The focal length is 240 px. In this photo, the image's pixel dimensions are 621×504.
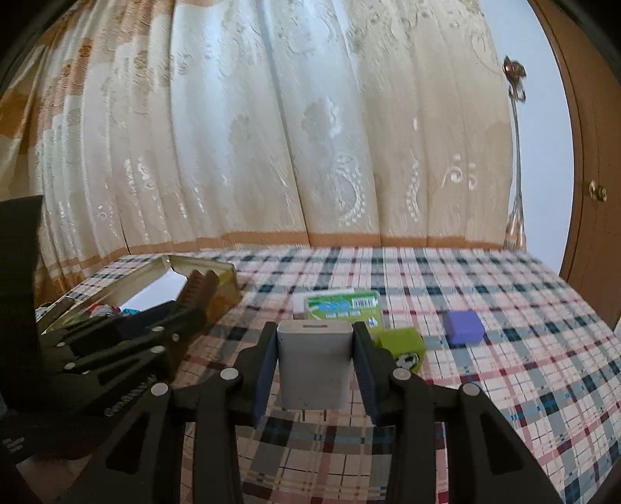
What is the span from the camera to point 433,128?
0.341m

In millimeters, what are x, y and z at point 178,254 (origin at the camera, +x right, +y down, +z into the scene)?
(-361, -34, 565)

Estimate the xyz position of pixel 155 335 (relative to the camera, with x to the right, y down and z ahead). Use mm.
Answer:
(-89, 38, 109)

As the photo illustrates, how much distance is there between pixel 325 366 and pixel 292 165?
1.364ft

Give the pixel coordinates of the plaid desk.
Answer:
[505, 388]

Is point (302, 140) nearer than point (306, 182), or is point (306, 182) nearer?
point (302, 140)

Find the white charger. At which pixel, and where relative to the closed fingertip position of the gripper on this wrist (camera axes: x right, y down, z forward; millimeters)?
(315,365), offset (0, 11, -21)

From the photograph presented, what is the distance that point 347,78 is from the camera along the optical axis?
12.95 inches

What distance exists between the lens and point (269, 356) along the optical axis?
9.7 centimetres

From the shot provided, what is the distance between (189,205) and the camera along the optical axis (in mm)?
504

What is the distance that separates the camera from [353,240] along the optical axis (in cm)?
48.3

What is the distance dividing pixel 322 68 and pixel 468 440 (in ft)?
1.652

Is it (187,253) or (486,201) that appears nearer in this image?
(486,201)

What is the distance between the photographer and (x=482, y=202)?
383 millimetres

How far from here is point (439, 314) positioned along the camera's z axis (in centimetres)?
26.5

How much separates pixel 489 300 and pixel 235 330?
1.143 feet

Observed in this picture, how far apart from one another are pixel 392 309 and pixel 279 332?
21.1 cm

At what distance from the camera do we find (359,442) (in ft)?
0.450
